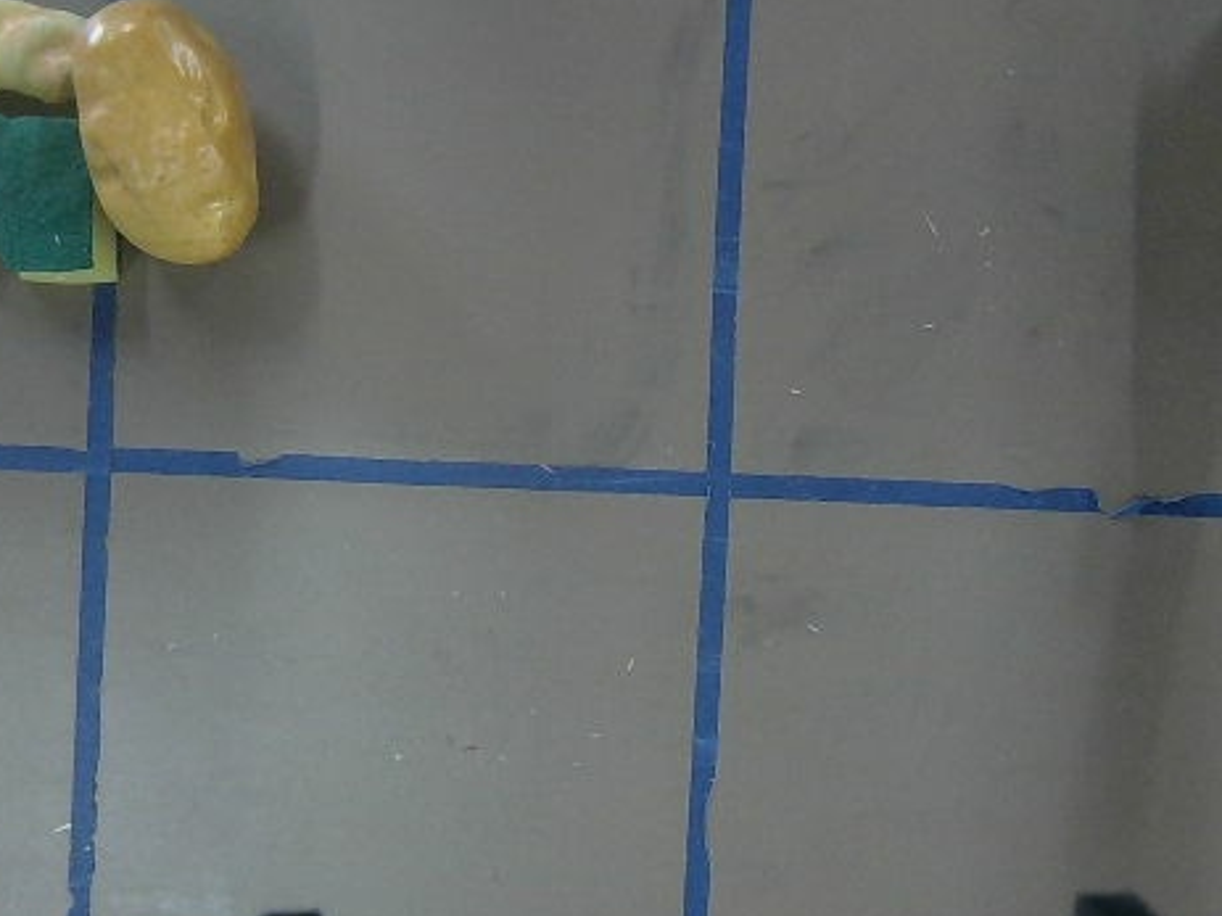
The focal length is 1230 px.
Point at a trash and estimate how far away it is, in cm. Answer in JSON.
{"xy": [64, 146], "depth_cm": 45.1}
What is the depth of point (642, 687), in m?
0.487
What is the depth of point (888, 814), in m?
0.490
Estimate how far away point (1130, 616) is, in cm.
49.0
